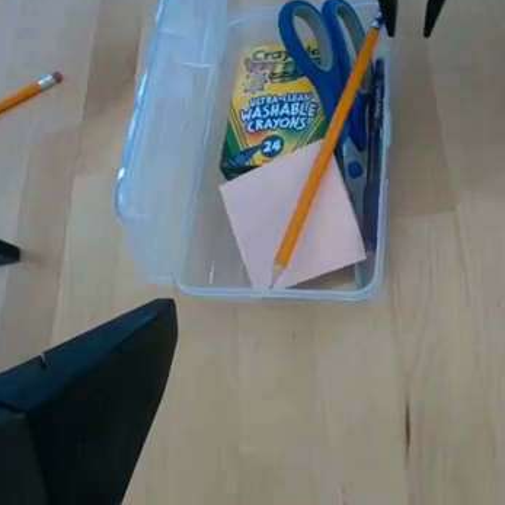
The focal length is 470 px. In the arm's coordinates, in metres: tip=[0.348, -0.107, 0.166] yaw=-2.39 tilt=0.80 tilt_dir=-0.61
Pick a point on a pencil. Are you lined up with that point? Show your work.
Pencil: pixel (328, 146)
Where the gripper would land, going straight down: (386, 405)
Offset right in the picture ≈ -0.020 m
Offset up in the picture ≈ 0.145 m
Picture right, in the arm's axes = (cos(yaw), sin(yaw)) = (cos(-2.39), sin(-2.39)) = (-0.731, -0.683)
Picture up, in the arm's axes = (-sin(yaw), cos(yaw)) = (0.683, -0.731)
Move = offset right × picture right + offset up × picture up = -0.020 × (-0.731, -0.683) + 0.145 × (0.683, -0.731) = (0.114, -0.092) m
Target = tip + move = (0.348, -0.107) + (0.114, -0.092) = (0.462, -0.199) m
Length of the move = √(0.114² + (-0.092)²) = 0.146 m
Lined up (within 0.02 m)? 0.146 ≥ 0.02, so no
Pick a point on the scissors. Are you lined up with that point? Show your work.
Scissors: pixel (325, 41)
Where the gripper would land, going straight down: (386, 405)
Offset right in the picture ≈ -0.018 m
Offset up in the picture ≈ 0.218 m
Picture right, in the arm's axes = (cos(yaw), sin(yaw)) = (cos(-2.39), sin(-2.39)) = (-0.731, -0.683)
Picture up, in the arm's axes = (-sin(yaw), cos(yaw)) = (0.683, -0.731)
Move = offset right × picture right + offset up × picture up = -0.018 × (-0.731, -0.683) + 0.218 × (0.683, -0.731) = (0.162, -0.147) m
Target = tip + move = (0.348, -0.107) + (0.162, -0.147) = (0.510, -0.254) m
Length of the move = √(0.162² + (-0.147)²) = 0.219 m
Lined up (within 0.02 m)? 0.219 ≥ 0.02, so no
